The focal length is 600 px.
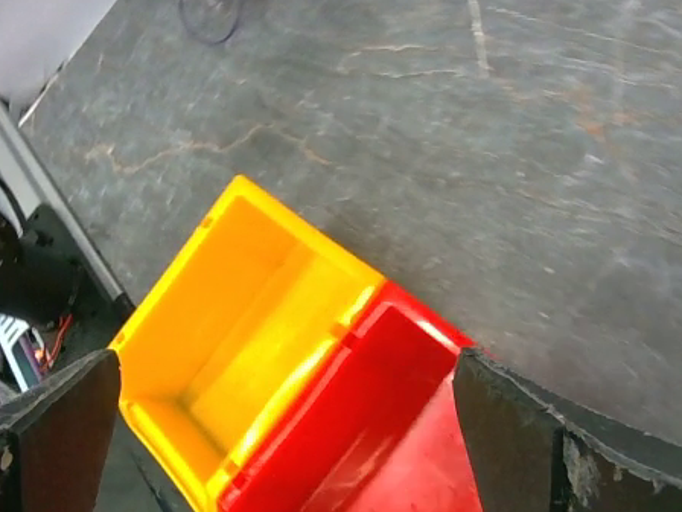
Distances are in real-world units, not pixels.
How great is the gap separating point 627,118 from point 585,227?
68 millimetres

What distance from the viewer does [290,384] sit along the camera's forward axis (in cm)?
29.4

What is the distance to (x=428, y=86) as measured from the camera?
0.41 meters

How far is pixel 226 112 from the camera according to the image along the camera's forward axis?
1.604 feet

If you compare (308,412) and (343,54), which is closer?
(308,412)

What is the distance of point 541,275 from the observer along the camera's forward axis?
34.0 cm

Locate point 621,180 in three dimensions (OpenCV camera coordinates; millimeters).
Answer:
(153, -41, 341)

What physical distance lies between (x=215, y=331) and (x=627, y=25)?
31.5cm

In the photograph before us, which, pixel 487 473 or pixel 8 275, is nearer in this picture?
pixel 487 473

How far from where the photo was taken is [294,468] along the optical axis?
1.018ft

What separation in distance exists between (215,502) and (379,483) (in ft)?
0.31

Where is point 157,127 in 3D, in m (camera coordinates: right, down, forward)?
(-0.162, -0.113, 0.520)

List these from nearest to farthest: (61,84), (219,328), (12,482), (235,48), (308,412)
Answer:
(12,482)
(308,412)
(219,328)
(235,48)
(61,84)

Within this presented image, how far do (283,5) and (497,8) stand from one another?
0.18 m

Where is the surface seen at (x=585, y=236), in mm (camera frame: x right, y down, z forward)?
(133, -10, 338)

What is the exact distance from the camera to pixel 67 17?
66.5 centimetres

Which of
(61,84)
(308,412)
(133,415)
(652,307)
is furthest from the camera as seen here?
(61,84)

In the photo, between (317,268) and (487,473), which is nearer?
(487,473)

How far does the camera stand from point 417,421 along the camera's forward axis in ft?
1.10

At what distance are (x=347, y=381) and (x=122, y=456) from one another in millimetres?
213

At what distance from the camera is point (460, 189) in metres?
0.38

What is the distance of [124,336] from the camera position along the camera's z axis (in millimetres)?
352

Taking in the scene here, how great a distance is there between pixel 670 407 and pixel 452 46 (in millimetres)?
261
